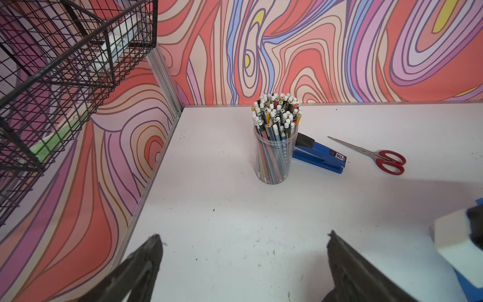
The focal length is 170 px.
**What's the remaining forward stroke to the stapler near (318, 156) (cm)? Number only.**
29.2

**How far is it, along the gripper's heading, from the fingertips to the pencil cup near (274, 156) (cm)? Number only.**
22.6

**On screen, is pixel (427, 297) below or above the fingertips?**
Below

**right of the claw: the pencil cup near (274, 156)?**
Yes

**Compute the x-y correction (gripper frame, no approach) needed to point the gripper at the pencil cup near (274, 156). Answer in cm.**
right: 6.3 / down: 7.5

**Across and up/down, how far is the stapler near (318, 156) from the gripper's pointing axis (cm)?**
right: 18.4 / down: 11.2

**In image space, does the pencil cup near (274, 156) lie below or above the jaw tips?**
Above

